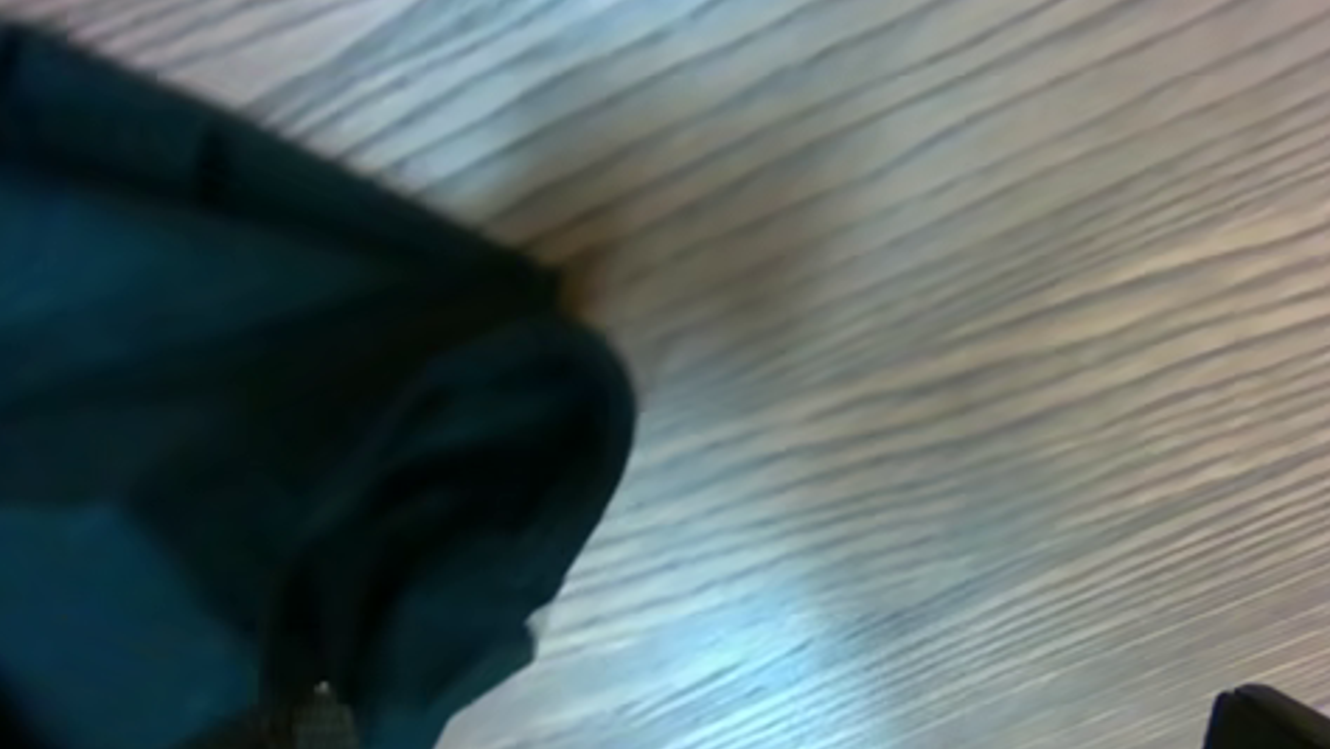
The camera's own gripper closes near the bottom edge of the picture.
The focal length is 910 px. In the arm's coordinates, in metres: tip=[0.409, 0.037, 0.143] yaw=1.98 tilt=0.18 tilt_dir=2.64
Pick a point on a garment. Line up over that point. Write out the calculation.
Garment: pixel (259, 405)
Spot straight below the gripper: (699, 351)
Offset right in the picture ≈ -0.110 m
Offset up in the picture ≈ -0.011 m
Picture right, in the arm's axes = (cos(yaw), sin(yaw)) = (cos(1.98), sin(1.98)) = (-0.398, 0.917)
Picture up, in the arm's axes = (-sin(yaw), cos(yaw)) = (-0.917, -0.398)
Move = offset right * picture right + offset up * picture up = -0.110 * (-0.398, 0.917) + (-0.011) * (-0.917, -0.398) = (0.054, -0.096) m
Target = tip + move = (0.409, 0.037) + (0.054, -0.096) = (0.463, -0.059) m
Length of the move = sqrt(0.054^2 + (-0.096)^2) = 0.110 m
Lined up already (within 0.02 m)? 0.110 >= 0.02, so no
